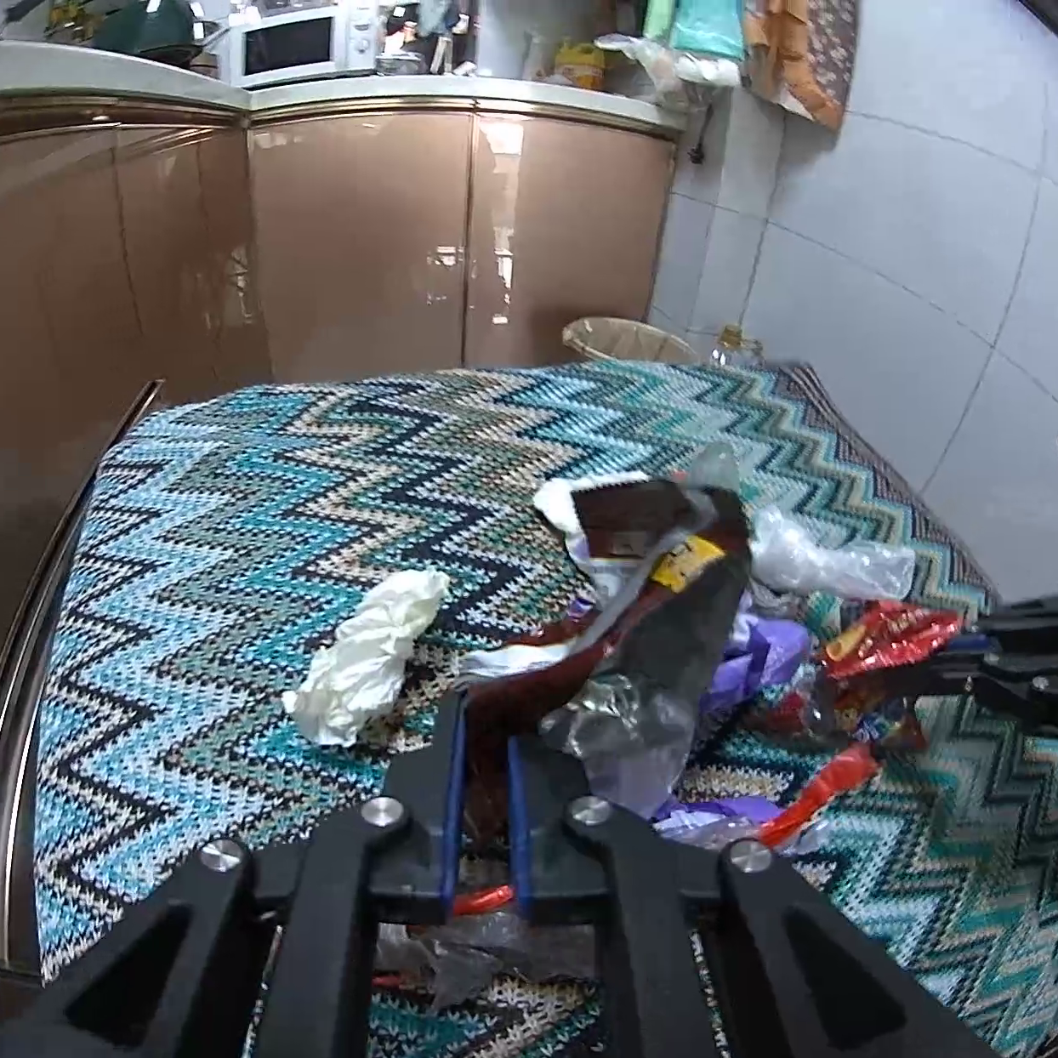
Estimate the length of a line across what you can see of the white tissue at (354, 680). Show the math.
Physical size ~ 7.5 cm
Edge pixels: (309, 740), (439, 571)
Size in pixels = sqrt((439 - 309)**2 + (740 - 571)**2) = 213 px
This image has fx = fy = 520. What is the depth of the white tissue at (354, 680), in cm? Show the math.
Distance = focal length * physical size / size in pixels = 520 * 7.5 / 213 = 18.3 cm
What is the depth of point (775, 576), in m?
0.224
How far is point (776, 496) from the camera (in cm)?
30.1
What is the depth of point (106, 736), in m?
0.162
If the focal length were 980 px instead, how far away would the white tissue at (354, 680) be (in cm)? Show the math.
Distance = focal length * physical size / size in pixels = 980 * 7.5 / 213 = 34.5 cm
